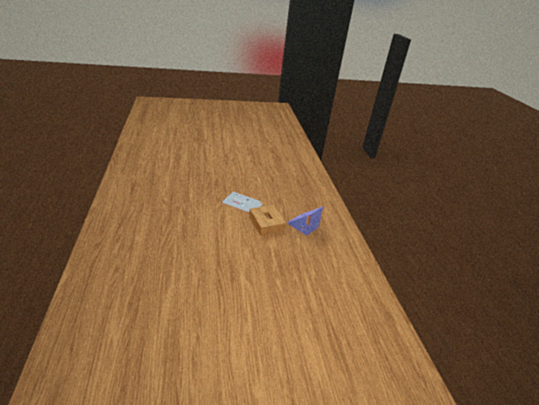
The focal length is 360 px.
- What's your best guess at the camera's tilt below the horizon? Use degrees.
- 35 deg
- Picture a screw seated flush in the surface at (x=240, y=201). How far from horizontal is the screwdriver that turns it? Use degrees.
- 90 deg
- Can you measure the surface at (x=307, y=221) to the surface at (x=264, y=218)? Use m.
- 0.10 meters
